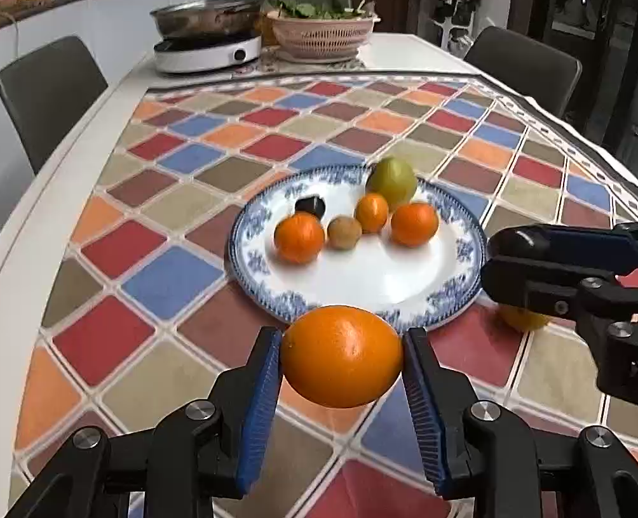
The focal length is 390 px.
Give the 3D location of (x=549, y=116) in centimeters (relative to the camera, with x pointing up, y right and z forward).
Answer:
(26.8, 43.6, 61.1)

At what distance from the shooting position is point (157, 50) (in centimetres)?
71.4

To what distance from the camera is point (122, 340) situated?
25.9 centimetres

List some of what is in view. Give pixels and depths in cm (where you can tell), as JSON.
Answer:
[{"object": "brownish kiwi-like fruit", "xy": [344, 232], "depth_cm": 31.5}, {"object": "green fruit", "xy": [393, 182], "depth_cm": 34.1}, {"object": "small dark fruit", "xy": [310, 206]}, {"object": "checked cloth", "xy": [169, 278], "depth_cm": 30.6}]

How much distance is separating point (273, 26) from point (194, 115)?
33.7 centimetres

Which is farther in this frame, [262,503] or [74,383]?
[74,383]

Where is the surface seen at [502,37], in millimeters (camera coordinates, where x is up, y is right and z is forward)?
(571, 468, 809)

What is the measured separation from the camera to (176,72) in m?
0.721

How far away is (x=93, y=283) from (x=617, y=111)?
68.55 inches

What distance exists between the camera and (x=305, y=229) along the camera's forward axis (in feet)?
0.982

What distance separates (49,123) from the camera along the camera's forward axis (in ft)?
2.185

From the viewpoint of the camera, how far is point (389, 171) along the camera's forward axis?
342 millimetres

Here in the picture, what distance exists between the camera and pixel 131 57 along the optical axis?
163.8 centimetres

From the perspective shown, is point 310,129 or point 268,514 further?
point 310,129

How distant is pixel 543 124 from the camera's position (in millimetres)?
580

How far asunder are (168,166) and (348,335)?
0.413 meters

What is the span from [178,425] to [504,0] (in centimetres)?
226.2

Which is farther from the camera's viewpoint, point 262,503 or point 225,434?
point 262,503
